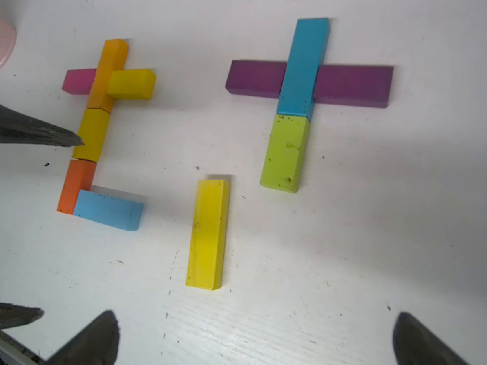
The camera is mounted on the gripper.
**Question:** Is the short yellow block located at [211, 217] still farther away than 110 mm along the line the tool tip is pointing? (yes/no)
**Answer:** Yes

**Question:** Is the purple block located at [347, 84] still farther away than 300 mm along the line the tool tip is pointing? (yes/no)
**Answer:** No

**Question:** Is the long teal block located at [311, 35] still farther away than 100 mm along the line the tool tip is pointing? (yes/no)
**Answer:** Yes

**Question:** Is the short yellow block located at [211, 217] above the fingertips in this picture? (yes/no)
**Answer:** Yes.

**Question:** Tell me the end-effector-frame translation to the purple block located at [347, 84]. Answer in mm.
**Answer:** The hand-frame displacement from the fingertips to the purple block located at [347, 84] is 80 mm to the right, 45 mm up and 175 mm forward.

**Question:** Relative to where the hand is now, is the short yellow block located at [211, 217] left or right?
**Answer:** Measured against the claw, the short yellow block located at [211, 217] lies left.

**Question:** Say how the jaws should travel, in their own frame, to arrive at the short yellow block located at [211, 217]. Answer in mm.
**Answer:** Using the gripper's own axes, the move from the fingertips to the short yellow block located at [211, 217] is 36 mm to the left, 60 mm down and 144 mm forward.

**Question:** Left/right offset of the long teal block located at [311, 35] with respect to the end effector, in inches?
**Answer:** The TCP must translate sideways to align with the long teal block located at [311, 35], by 2 in to the right.

